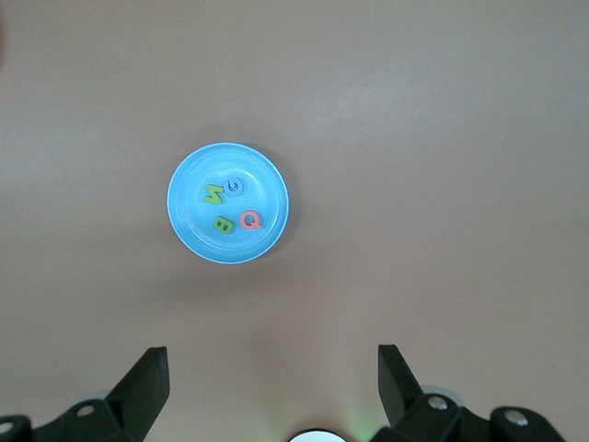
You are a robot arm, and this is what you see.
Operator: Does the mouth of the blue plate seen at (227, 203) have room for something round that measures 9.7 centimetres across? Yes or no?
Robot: yes
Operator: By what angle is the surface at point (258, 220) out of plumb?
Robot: 83°
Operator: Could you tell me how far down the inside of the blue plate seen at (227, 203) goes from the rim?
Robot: 2.0 centimetres
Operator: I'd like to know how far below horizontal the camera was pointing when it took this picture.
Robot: 79°
